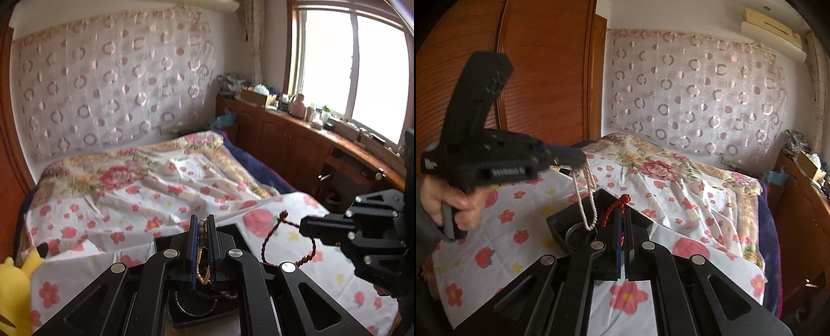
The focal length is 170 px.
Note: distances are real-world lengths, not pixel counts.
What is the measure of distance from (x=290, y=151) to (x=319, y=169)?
30.7 cm

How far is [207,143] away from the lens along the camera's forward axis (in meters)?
1.228

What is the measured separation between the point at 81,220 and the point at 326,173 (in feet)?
5.198

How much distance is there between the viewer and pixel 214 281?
0.210ft

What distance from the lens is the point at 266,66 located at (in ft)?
5.637

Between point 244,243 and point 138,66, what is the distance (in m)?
1.837

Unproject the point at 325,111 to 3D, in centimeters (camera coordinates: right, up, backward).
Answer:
(109.1, 53.6, -122.1)

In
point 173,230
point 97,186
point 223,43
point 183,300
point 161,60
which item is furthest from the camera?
point 223,43

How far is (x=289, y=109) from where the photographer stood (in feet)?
5.026

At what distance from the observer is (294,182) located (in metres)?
1.379

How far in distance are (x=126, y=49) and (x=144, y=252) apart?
1822mm

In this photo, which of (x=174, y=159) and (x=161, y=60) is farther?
(x=161, y=60)

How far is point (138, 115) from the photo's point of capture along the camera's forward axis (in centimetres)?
170.4

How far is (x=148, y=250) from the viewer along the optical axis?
0.251 meters

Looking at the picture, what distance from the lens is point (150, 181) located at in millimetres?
827

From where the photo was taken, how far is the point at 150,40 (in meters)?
1.328

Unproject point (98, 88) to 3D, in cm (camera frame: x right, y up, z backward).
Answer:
(-107.5, 81.4, -131.9)

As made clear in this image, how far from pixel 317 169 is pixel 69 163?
71.50 inches

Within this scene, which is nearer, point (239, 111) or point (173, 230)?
point (173, 230)

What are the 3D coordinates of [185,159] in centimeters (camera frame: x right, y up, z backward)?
(-13.6, 5.6, -106.9)

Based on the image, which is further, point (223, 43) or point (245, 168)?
point (223, 43)

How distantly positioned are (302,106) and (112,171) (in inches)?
64.60

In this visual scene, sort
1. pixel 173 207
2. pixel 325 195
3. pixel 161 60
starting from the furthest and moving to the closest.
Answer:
pixel 161 60
pixel 325 195
pixel 173 207
